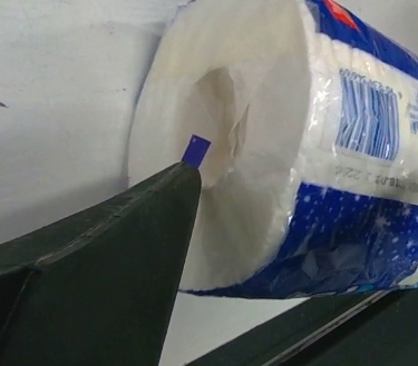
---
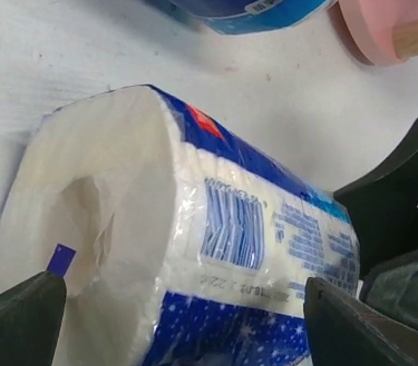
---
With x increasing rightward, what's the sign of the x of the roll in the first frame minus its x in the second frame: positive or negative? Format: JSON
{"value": "positive"}
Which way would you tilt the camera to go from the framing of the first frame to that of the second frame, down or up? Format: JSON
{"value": "up"}
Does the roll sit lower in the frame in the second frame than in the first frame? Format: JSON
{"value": "yes"}
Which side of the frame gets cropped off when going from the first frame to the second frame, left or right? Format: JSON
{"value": "left"}
